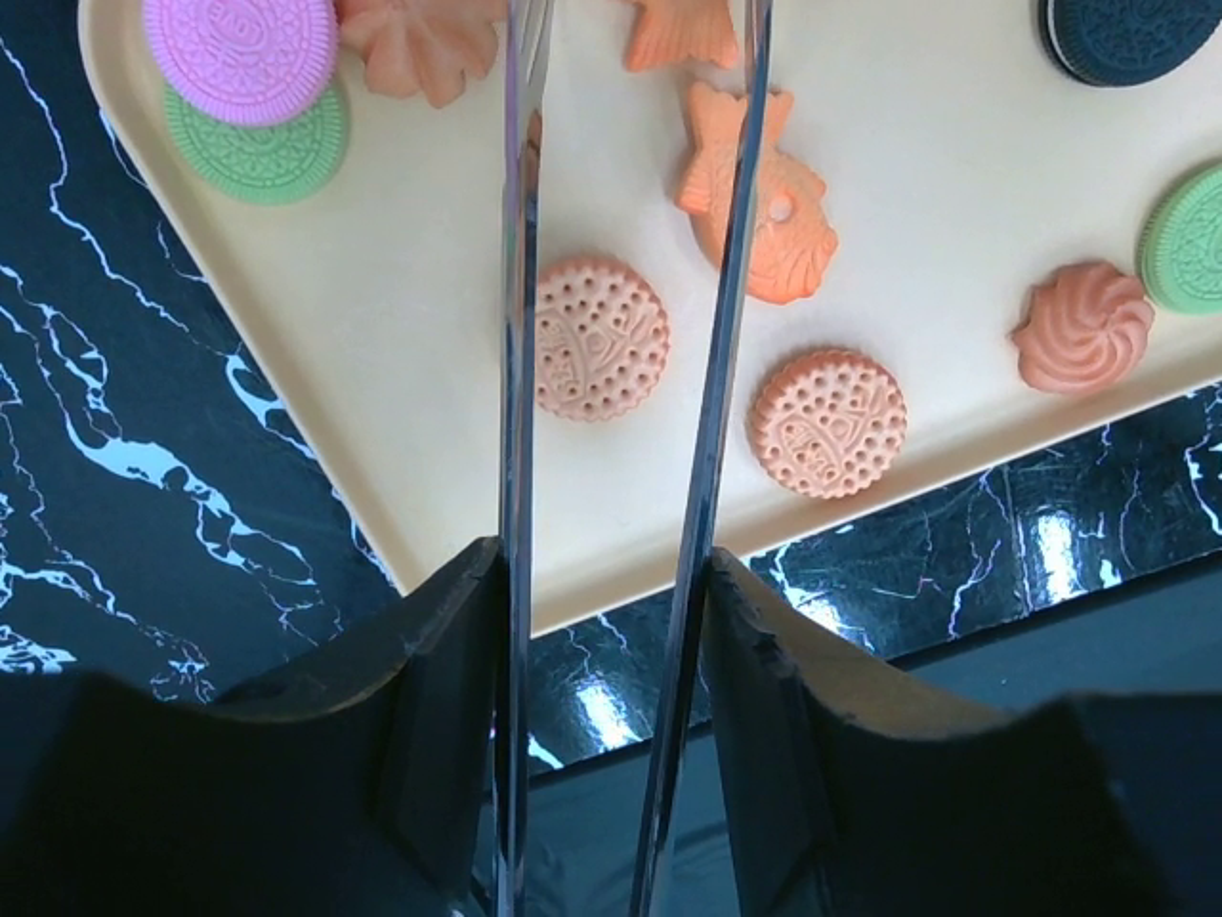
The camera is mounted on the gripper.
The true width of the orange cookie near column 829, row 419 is 1.9in.
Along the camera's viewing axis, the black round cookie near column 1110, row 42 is 7.5in out.
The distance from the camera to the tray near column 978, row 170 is 8.4in.
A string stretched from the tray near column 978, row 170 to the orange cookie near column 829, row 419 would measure 3.2in.
